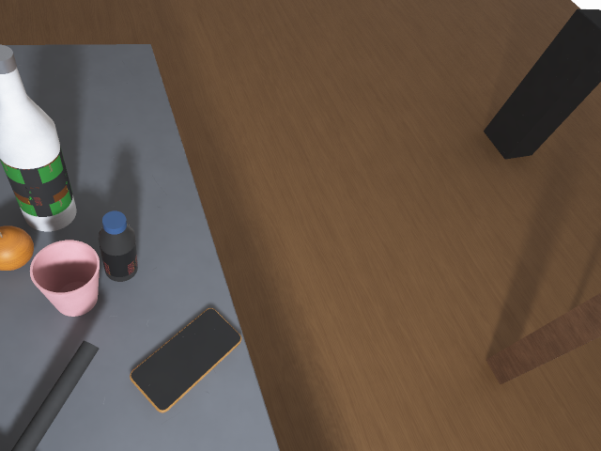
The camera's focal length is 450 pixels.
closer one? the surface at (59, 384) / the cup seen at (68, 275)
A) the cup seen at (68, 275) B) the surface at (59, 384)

B

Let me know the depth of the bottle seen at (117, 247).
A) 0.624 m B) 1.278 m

A

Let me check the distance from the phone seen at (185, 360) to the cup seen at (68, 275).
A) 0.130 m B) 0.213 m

B

